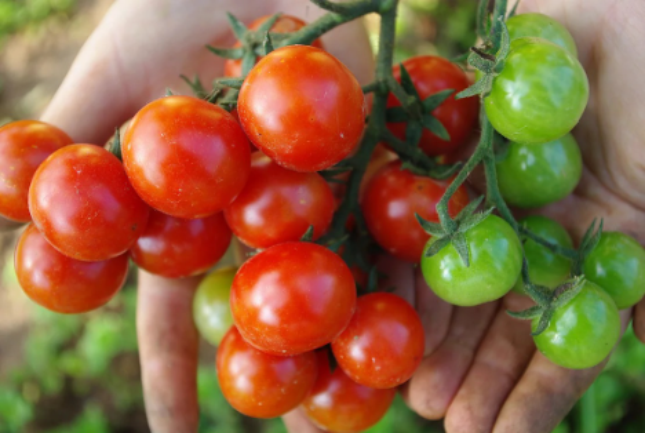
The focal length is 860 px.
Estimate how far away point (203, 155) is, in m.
0.18
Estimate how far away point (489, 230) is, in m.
0.19
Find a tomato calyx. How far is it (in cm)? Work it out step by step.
Location: (455, 230)
Opposite edges: (426, 250), (494, 207)
Size in the image = sqrt((494 - 426)**2 + (250 - 207)**2) = 80 px
Actual size ~ 1.8 cm
Depth = focal length * actual size / size in the image = 860 * 1.8 / 80 = 19.4 cm
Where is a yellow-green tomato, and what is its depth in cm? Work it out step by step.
Location: (483, 265)
Opposite edges: (430, 287), (520, 243)
Size in the image = sqrt((520 - 430)**2 + (287 - 243)**2) = 100 px
Actual size ~ 2.3 cm
Depth = focal length * actual size / size in the image = 860 * 2.3 / 100 = 19.8 cm
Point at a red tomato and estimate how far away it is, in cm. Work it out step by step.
Location: (186, 156)
Opposite edges: (130, 126), (243, 186)
Size in the image = sqrt((243 - 130)**2 + (186 - 126)**2) = 128 px
Actual size ~ 2.8 cm
Depth = focal length * actual size / size in the image = 860 * 2.8 / 128 = 18.8 cm
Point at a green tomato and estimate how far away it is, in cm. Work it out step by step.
Location: (536, 93)
Opposite edges: (512, 139), (560, 47)
Size in the image = sqrt((560 - 512)**2 + (139 - 47)**2) = 104 px
Actual size ~ 2.3 cm
Depth = focal length * actual size / size in the image = 860 * 2.3 / 104 = 19.0 cm
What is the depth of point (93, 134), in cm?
23.7
